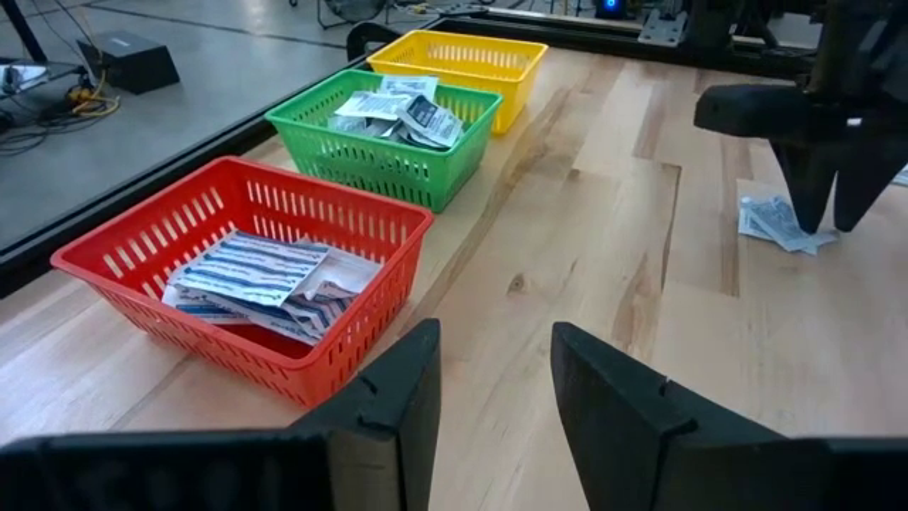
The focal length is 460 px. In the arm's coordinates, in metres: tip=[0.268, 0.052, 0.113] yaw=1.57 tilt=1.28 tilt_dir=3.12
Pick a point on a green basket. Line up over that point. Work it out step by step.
Green basket: pixel (361, 162)
Going straight down, the gripper lands: below the picture
Offset right in the picture ≈ -0.076 m
Offset up in the picture ≈ 0.229 m
Picture right, in the arm's axes = (cos(yaw), sin(yaw)) = (cos(1.57), sin(1.57)) = (0.001, 1.000)
Picture up, in the arm's axes = (-sin(yaw), cos(yaw)) = (-1.000, 0.001)
Move = offset right × picture right + offset up × picture up = -0.076 × (0.001, 1.000) + 0.229 × (-1.000, 0.001) = (-0.229, -0.076) m
Goal = tip + move = (0.268, 0.052) + (-0.229, -0.076) = (0.039, -0.024) m
Distance to move = √((-0.229)² + (-0.076)²) = 0.241 m
Already lined up (within 0.02 m)? 0.241 ≥ 0.02, so no
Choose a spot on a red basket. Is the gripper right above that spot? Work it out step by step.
Red basket: pixel (355, 334)
Going straight down, the gripper lands: below the picture
Offset right in the picture ≈ -0.055 m
Offset up in the picture ≈ 0.076 m
Picture right, in the arm's axes = (cos(yaw), sin(yaw)) = (cos(1.57), sin(1.57)) = (0.001, 1.000)
Picture up, in the arm's axes = (-sin(yaw), cos(yaw)) = (-1.000, 0.001)
Move = offset right × picture right + offset up × picture up = -0.055 × (0.001, 1.000) + 0.076 × (-1.000, 0.001) = (-0.076, -0.055) m
Goal = tip + move = (0.268, 0.052) + (-0.076, -0.055) = (0.192, -0.003) m
Distance to move = √((-0.076)² + (-0.055)²) = 0.094 m
Lined up (within 0.02 m)? 0.094 ≥ 0.02, so no
